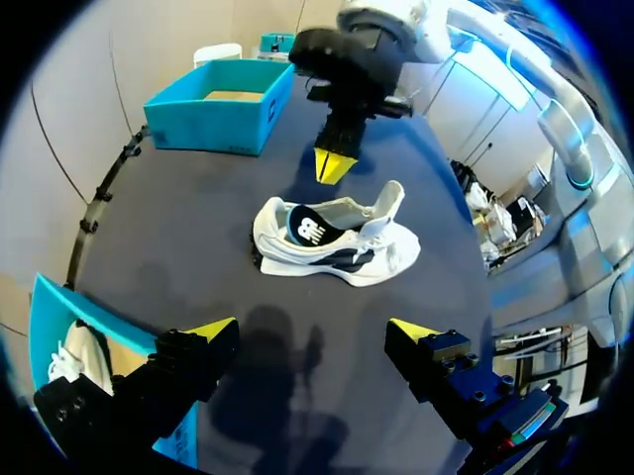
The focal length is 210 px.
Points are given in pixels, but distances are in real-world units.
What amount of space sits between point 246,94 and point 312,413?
875 mm

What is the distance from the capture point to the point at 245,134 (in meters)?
0.380

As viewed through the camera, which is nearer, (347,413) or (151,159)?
(347,413)

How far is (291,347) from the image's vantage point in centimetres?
28.1

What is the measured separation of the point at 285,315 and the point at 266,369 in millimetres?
90

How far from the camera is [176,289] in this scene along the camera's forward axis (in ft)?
0.909

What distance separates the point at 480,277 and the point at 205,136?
76.5cm

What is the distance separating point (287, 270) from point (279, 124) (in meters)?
0.426

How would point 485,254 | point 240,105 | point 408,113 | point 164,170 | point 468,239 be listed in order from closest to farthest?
point 408,113
point 240,105
point 164,170
point 468,239
point 485,254

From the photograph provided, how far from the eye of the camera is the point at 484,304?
0.390 metres

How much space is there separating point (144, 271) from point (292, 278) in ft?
0.874

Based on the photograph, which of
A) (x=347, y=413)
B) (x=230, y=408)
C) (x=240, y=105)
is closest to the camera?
(x=230, y=408)

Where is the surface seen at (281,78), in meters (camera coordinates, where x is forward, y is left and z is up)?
(0.400, 0.082, 0.409)

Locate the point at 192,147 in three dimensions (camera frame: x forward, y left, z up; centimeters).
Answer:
(40.4, 29.3, 22.7)

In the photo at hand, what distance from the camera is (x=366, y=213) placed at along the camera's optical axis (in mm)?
285

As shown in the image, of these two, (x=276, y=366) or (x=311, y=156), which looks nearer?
(x=276, y=366)

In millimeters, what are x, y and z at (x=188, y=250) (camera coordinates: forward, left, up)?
(310, 214, -14)

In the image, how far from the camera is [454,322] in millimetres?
351

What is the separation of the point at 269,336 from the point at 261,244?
136 millimetres

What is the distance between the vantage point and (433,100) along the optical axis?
1.494 metres

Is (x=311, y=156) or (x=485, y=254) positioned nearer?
(x=311, y=156)

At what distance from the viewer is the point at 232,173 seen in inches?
15.79

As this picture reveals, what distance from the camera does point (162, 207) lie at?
13.07 inches
